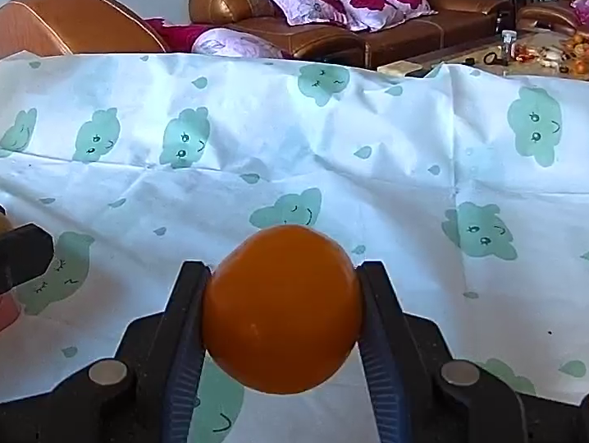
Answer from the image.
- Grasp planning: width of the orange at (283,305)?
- It measures about 34 millimetres.
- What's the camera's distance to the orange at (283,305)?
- About 98 millimetres.
